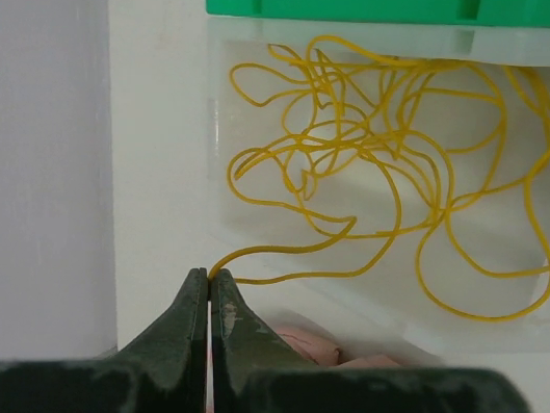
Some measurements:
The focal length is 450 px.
<question>Range to the spot at column 370, row 18?
A) 16.7cm
B) 35.6cm</question>
<answer>A</answer>
<question>How far into the scene is the spot at column 209, row 255, counting from the camera?
A) 22.6cm
B) 40.5cm
C) 72.6cm</question>
<answer>B</answer>
<question>Between the spot at column 209, row 255 and the spot at column 271, row 294, what's the distance?
A) 21.5cm
B) 36.1cm
C) 7.6cm
D) 12.8cm</question>
<answer>C</answer>
